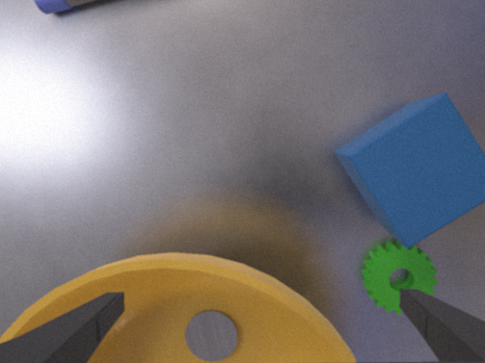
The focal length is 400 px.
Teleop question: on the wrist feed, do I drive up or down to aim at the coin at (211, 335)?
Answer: down
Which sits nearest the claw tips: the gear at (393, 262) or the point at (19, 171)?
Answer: gear at (393, 262)
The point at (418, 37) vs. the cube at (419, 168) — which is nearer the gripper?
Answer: cube at (419, 168)
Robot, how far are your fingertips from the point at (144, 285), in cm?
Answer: 7.4
